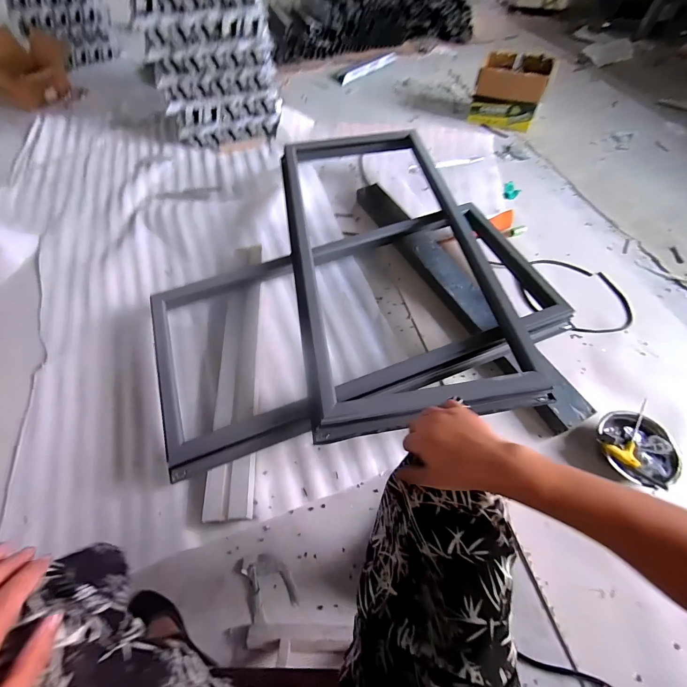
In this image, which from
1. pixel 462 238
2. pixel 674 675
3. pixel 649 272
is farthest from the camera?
pixel 649 272

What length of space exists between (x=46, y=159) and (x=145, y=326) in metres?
1.28

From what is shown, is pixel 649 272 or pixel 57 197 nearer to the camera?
pixel 649 272

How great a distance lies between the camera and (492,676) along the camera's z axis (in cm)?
33.3

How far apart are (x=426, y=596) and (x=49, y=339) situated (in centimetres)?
128.4

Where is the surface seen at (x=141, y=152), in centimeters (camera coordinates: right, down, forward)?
(-100.4, -95.0, 164.7)

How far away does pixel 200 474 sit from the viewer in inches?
31.12

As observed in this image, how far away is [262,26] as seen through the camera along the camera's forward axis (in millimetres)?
1391

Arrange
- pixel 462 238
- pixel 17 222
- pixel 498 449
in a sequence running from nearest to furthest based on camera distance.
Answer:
pixel 498 449, pixel 462 238, pixel 17 222

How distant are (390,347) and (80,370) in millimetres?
954

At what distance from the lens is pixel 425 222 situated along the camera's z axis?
1.18 m

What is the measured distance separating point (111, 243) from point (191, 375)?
0.71 meters

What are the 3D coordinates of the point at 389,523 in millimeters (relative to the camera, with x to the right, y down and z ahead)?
(62, 244, 450)

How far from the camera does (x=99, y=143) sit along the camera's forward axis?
1686 millimetres

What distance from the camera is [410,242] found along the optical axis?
47.06 inches

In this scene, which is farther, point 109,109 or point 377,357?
point 109,109

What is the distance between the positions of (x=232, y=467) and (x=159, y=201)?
3.863ft

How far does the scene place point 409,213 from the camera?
1360 mm

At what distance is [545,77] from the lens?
1.57m

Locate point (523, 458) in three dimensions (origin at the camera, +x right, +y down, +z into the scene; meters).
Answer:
(0.176, 0.112, 0.323)

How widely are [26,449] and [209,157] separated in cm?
141.1

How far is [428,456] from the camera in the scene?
382 mm

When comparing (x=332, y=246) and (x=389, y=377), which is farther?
(x=332, y=246)
